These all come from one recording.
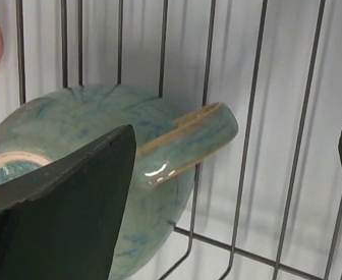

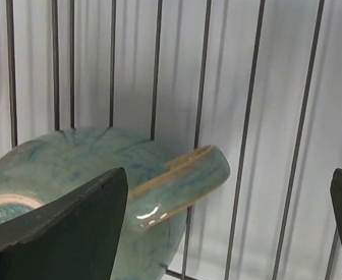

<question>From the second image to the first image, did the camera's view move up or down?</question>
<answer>Down</answer>
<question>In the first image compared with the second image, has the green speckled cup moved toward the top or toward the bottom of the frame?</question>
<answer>Toward the top</answer>
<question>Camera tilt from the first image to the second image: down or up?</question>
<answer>Up</answer>
